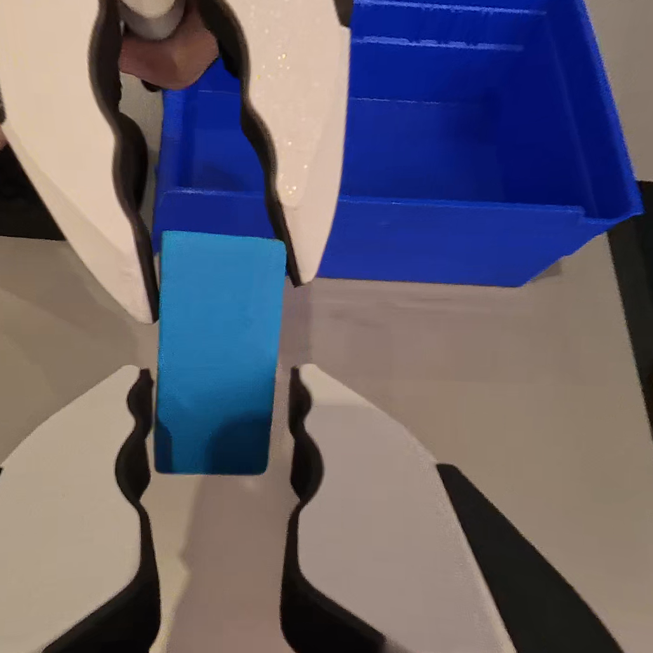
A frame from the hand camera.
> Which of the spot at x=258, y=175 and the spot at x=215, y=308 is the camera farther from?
The spot at x=258, y=175, by depth.
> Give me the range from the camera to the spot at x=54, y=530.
The camera is 69 millimeters from the spot at x=54, y=530.
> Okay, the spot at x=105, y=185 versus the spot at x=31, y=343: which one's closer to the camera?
Going with the spot at x=105, y=185.
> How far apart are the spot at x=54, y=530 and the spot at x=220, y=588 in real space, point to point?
Around 259 millimeters.
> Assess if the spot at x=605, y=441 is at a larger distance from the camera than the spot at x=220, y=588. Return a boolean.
True
